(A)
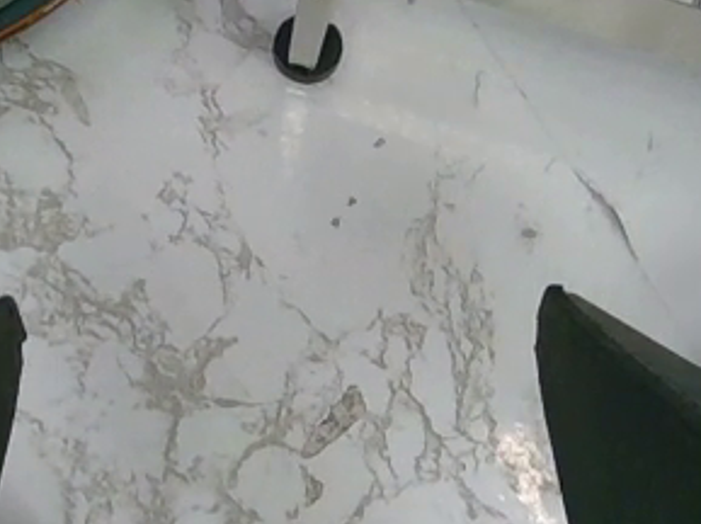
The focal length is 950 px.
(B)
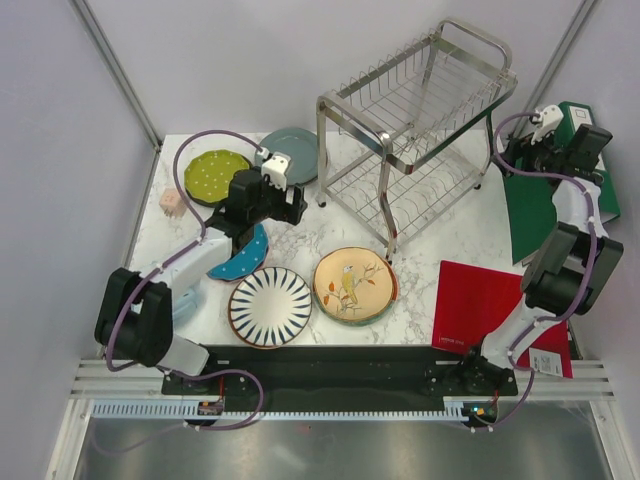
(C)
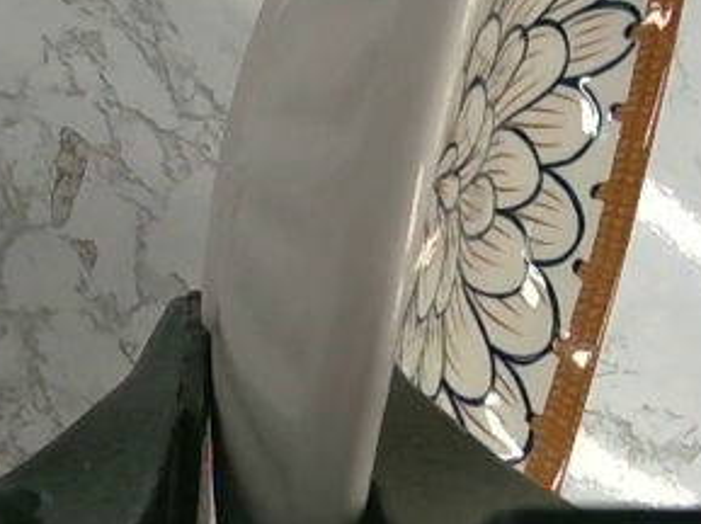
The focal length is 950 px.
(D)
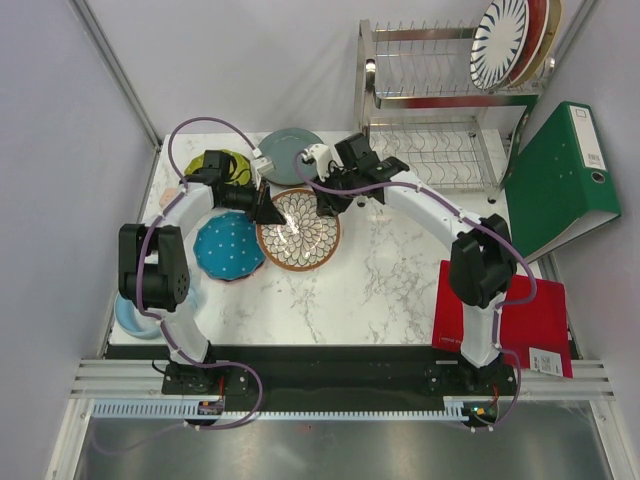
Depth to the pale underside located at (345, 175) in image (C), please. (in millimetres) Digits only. 78
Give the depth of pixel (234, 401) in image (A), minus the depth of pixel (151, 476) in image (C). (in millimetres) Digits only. 218
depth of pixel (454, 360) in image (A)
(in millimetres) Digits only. 309
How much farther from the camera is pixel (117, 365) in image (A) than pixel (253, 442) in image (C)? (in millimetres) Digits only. 206
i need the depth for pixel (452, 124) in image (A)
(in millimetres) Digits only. 324
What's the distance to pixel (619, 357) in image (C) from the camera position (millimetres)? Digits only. 353
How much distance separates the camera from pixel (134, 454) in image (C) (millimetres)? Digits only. 86
